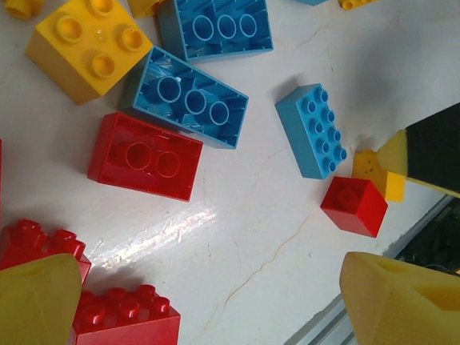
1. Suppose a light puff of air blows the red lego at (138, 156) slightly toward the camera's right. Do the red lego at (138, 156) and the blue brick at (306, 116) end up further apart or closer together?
Closer together.
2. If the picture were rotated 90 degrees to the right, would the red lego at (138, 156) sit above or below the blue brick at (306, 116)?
Above.
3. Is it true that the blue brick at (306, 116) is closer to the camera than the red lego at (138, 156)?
No.
